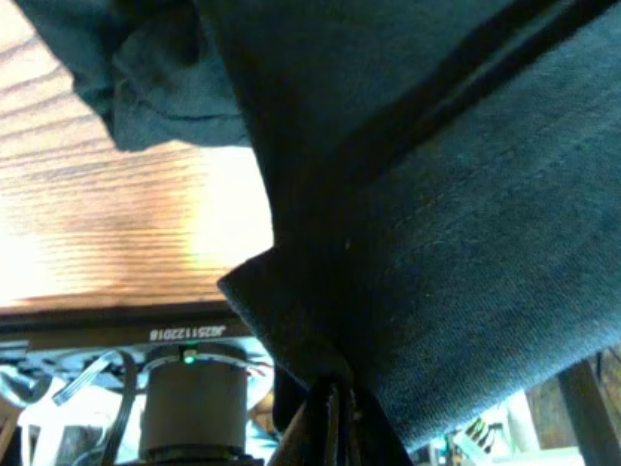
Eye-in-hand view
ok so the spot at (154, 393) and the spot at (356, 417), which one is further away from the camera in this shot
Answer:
the spot at (154, 393)
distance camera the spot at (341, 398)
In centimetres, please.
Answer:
around 8.8 centimeters
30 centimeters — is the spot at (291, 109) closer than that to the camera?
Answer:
yes
